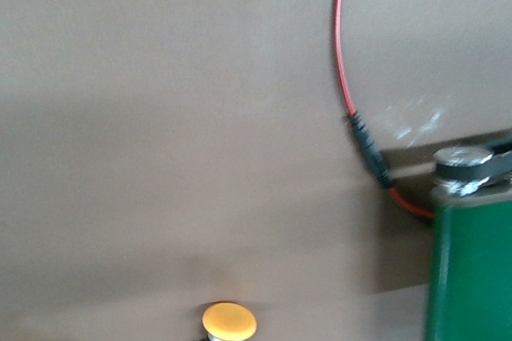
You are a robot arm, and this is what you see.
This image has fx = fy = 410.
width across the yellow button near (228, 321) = 0.038 meters
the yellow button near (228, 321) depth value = 0.291 meters
